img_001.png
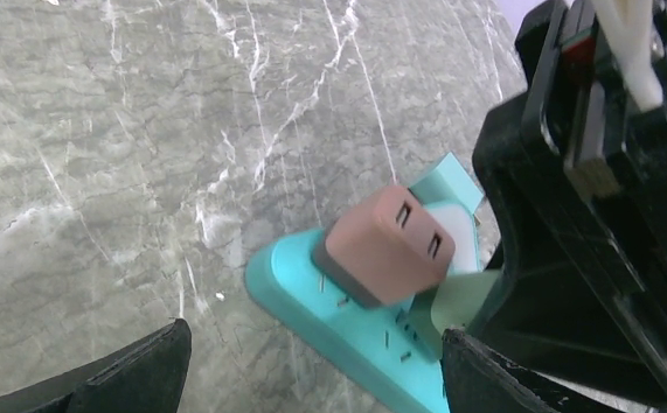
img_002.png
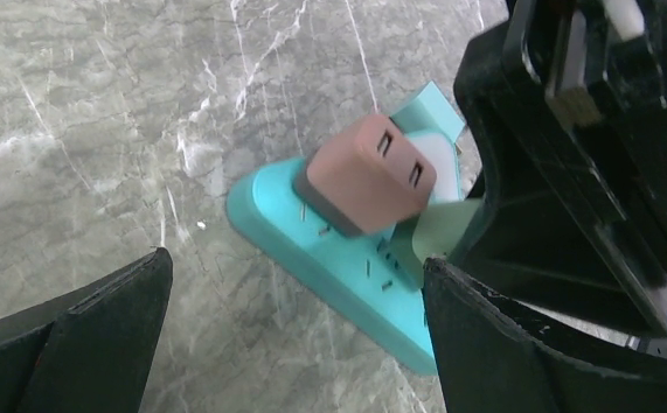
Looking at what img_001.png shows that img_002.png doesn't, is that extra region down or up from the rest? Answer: up
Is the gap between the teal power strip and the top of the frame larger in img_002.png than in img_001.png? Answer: no
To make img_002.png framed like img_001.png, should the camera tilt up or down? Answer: up
